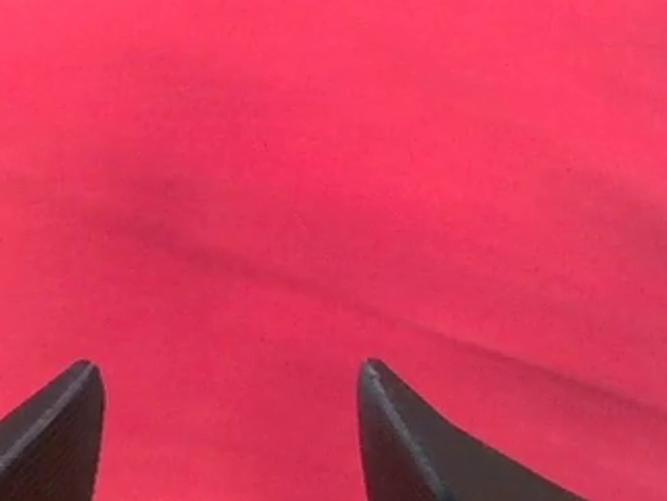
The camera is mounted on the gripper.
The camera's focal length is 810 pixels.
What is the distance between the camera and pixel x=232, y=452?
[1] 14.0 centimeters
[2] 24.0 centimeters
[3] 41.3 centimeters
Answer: [2] 24.0 centimeters
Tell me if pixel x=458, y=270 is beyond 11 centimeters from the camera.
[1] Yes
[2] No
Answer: [1] Yes
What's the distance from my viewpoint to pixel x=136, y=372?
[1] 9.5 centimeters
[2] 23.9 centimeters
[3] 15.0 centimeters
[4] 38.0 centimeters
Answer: [2] 23.9 centimeters
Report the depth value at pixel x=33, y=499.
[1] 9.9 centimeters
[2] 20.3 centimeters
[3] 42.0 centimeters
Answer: [1] 9.9 centimeters
